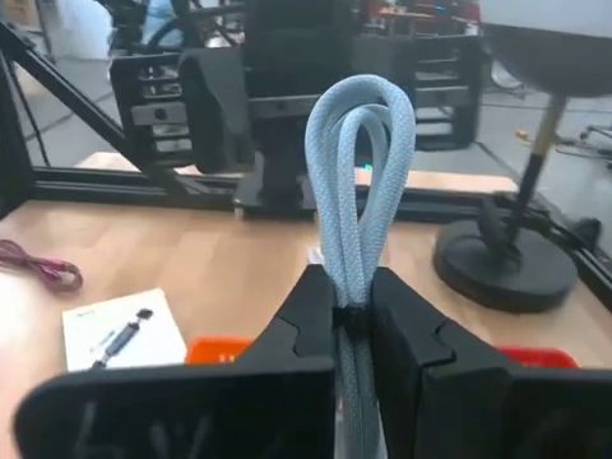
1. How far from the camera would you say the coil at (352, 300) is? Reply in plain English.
Approximately 9.7 cm.
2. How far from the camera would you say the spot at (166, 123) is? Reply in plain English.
Approximately 22.1 cm.
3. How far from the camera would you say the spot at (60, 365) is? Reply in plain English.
Approximately 33.6 cm.
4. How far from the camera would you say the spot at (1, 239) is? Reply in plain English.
Approximately 49.1 cm.
